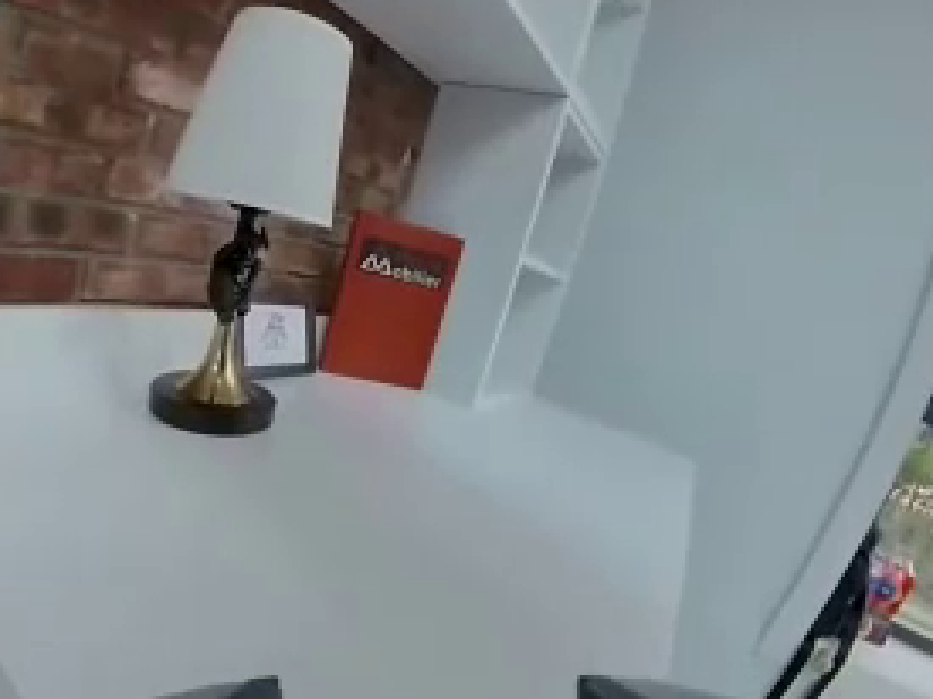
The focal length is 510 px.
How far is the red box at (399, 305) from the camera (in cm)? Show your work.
Real size: about 17.2 cm
Endpoints: (338, 290), (443, 316)
Size in the image = sqrt((443 - 338)^2 + (316 - 290)^2) = 108 px
Distance = focal length * real size / size in the image = 510 * 17.2 / 108 = 81.2 cm
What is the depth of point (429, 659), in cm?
27.7
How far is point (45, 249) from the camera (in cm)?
46.2
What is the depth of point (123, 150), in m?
0.489
